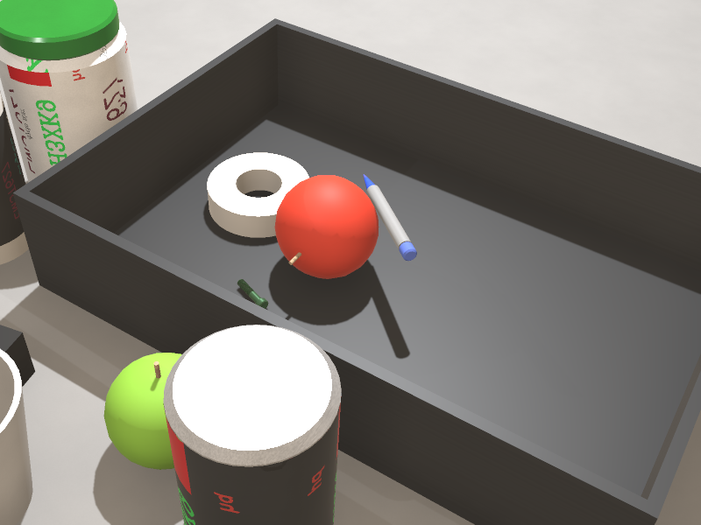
distance camera to the can @ (254,429): 34.1 cm
distance camera to the jar @ (63,75): 51.3 cm
distance camera to the spot at pixel (523,494): 40.0 cm
